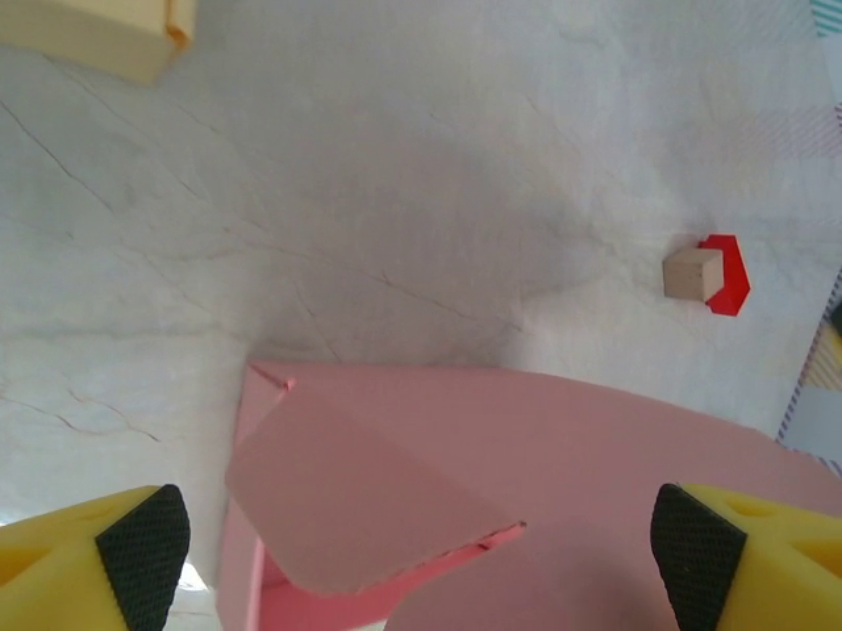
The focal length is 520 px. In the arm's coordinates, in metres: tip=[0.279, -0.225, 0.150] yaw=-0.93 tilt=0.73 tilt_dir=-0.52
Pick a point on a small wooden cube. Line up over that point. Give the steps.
Small wooden cube: pixel (693, 272)
Spot straight below the gripper: (192, 362)
Offset right in the image ~ 0.332 m
Offset up in the image ~ 0.014 m
Image right, in the arm's axes = (cos(yaw), sin(yaw)) = (cos(-0.93), sin(-0.93)) = (0.598, -0.802)
Image up, in the arm's axes = (-sin(yaw), cos(yaw)) = (0.802, 0.598)
Move = offset right * image right + offset up * image up = 0.332 * (0.598, -0.802) + 0.014 * (0.802, 0.598) = (0.210, -0.258) m
New position = tip + move = (0.279, -0.225) + (0.210, -0.258) = (0.489, -0.483) m
Distance to move = sqrt(0.210**2 + (-0.258)**2) = 0.333 m
Lined up before the move (within 0.02 m)? 0.333 >= 0.02, so no
